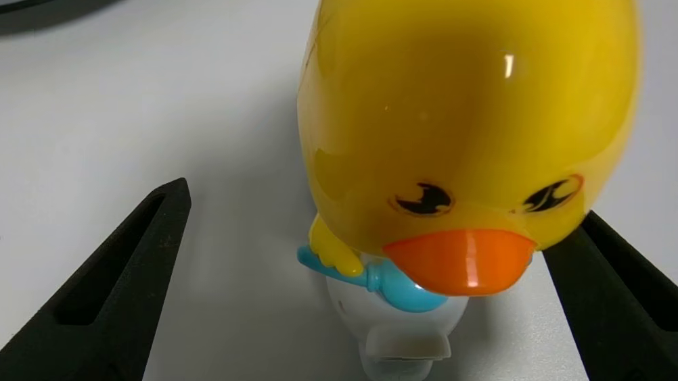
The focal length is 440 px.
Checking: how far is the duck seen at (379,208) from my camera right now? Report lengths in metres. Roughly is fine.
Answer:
Around 0.06 metres.
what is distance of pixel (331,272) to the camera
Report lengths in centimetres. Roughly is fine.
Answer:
Close to 10 centimetres.
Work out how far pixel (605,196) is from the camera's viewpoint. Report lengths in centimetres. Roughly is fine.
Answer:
I'd estimate 17 centimetres.
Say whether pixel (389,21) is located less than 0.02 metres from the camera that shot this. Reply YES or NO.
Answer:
NO.
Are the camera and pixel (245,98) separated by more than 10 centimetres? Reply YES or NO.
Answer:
YES.
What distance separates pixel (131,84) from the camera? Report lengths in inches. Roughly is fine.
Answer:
7 inches.
